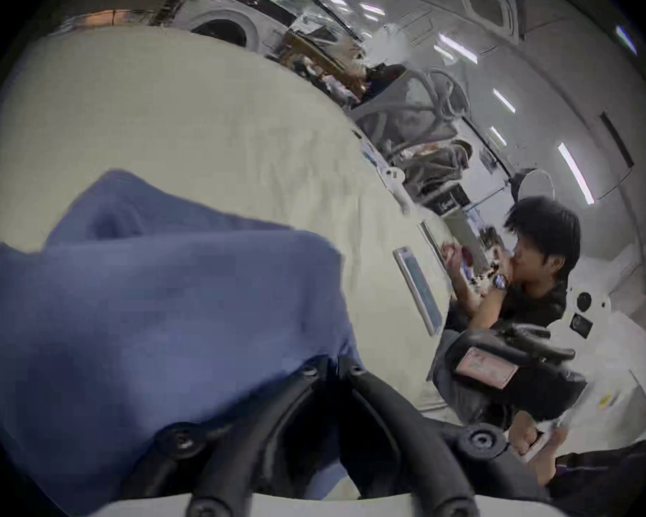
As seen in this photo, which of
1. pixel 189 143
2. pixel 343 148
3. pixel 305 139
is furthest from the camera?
pixel 343 148

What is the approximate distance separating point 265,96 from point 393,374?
1.520ft

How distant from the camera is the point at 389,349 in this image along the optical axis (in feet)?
0.631

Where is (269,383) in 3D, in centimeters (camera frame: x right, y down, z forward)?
(-2.8, 6.4, 9.1)

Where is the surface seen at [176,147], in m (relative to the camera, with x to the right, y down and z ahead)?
(-0.117, -0.090, 0.123)

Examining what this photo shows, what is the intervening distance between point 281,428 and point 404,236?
393mm

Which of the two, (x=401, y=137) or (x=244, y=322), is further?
(x=401, y=137)

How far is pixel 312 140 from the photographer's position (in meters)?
0.315

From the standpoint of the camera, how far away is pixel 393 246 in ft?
1.061

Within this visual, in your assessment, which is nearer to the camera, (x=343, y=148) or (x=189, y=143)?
(x=189, y=143)

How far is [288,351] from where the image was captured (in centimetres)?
10.7

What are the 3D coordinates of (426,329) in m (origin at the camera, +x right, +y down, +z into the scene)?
(0.161, 0.110, 0.281)

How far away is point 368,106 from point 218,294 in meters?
1.175

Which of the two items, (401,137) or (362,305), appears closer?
(362,305)

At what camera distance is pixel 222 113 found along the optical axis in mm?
183

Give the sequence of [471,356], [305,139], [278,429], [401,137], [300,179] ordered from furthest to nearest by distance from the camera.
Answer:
[401,137], [305,139], [300,179], [471,356], [278,429]

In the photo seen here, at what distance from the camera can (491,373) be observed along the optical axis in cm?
7.9

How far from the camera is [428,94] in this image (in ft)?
2.320

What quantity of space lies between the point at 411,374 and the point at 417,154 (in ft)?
5.806

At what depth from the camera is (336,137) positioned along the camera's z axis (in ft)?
1.414

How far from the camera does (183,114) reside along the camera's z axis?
0.141m

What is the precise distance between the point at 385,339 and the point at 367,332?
0.030 m

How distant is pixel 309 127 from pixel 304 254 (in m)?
0.320
